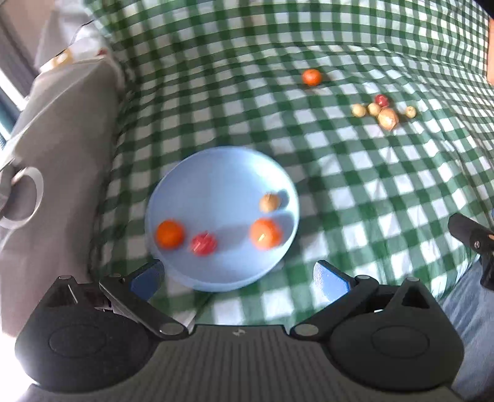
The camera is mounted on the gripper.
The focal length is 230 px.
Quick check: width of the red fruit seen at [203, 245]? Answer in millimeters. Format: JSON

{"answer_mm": 32}

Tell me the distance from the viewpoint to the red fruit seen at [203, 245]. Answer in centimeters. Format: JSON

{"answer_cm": 26.2}

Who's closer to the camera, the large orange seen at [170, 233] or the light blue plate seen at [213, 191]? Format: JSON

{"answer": "large orange"}

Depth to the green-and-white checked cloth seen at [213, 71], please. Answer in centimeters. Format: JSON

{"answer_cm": 45.0}

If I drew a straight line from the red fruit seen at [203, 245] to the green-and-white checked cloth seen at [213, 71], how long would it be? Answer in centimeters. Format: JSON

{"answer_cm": 39.4}

